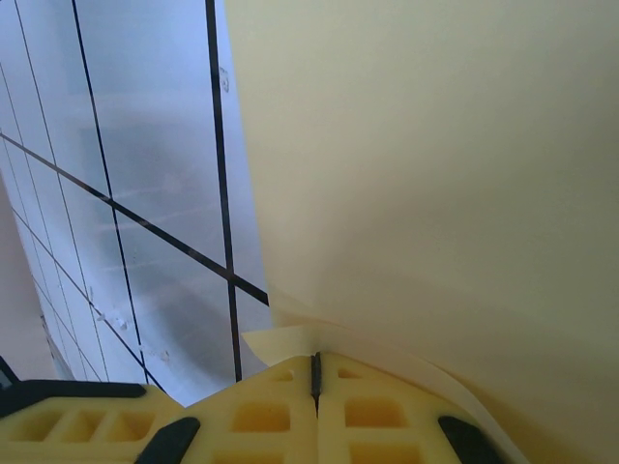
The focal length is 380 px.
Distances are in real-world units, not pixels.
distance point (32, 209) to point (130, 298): 24.4 cm
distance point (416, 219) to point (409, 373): 3.2 cm
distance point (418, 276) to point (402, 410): 2.4 cm
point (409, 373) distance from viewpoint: 7.5 cm
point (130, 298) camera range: 20.4 cm
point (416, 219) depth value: 6.5 cm
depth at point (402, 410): 6.7 cm
